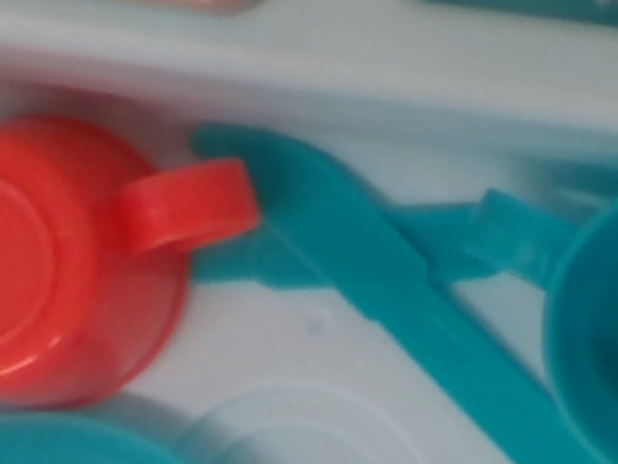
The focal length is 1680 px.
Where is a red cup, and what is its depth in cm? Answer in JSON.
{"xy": [15, 258], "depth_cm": 29.4}
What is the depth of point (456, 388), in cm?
33.0
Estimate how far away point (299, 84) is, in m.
0.277
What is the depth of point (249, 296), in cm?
33.6
